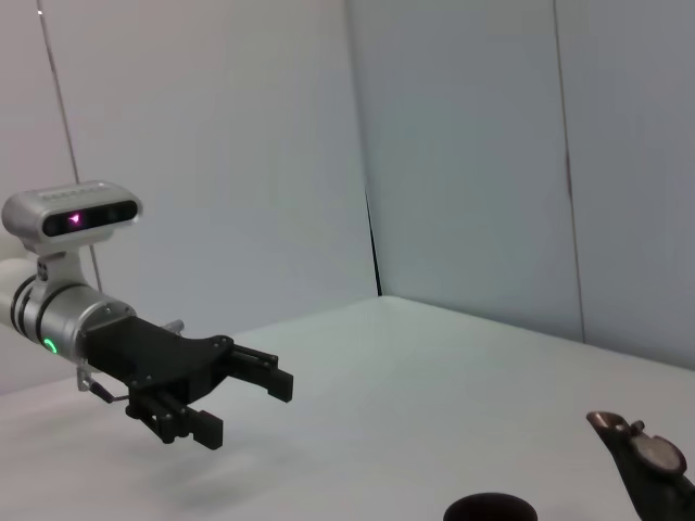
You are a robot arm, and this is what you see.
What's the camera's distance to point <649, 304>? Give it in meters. 0.632
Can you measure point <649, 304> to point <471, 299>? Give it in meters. 0.264
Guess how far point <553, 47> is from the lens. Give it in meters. 0.658
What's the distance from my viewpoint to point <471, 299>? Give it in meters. 0.863
